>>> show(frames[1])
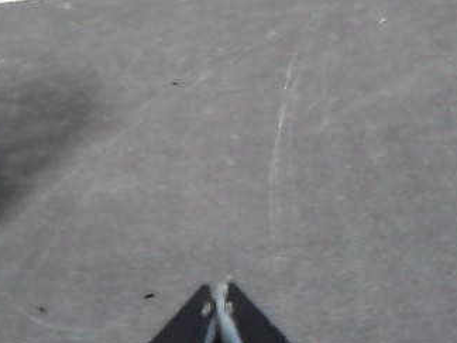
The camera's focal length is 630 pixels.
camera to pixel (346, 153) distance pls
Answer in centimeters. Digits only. 39.5
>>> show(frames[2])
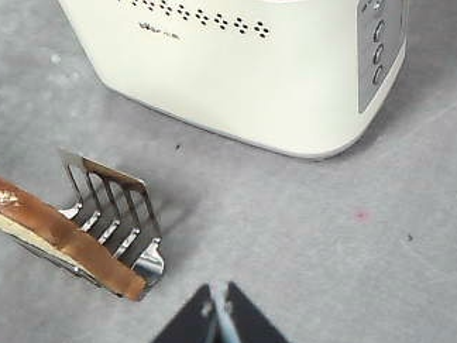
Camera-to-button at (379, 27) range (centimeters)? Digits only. 40.9
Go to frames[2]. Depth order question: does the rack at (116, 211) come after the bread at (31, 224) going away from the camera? Yes.
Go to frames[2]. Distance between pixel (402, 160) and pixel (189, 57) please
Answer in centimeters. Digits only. 17.7
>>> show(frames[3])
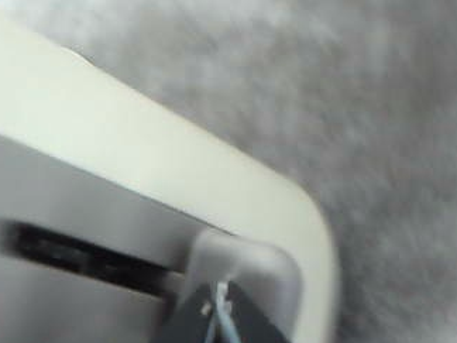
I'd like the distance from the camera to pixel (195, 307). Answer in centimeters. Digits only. 11.5
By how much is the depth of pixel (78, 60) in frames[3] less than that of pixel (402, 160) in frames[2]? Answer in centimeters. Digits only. 32.7
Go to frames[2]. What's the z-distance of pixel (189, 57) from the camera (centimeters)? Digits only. 42.9
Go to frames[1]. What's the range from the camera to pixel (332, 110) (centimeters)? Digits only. 44.2
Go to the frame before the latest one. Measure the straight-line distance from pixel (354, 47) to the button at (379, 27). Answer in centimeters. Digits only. 2.9
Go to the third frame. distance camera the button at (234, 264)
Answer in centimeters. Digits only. 16.3
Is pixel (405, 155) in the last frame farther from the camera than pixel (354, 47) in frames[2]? No.
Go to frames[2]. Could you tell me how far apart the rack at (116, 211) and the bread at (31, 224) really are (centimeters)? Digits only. 15.5
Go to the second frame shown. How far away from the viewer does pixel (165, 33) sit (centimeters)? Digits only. 42.1
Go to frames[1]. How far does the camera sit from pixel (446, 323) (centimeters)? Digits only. 27.4
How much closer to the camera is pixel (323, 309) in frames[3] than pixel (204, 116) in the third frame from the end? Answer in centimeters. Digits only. 24.7
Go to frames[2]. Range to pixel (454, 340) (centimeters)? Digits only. 39.9
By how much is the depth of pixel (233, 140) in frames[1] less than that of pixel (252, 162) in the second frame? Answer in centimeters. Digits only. 7.5
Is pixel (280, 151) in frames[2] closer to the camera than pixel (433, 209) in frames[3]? No.
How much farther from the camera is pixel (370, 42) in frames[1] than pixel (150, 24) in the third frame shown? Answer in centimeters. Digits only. 17.5
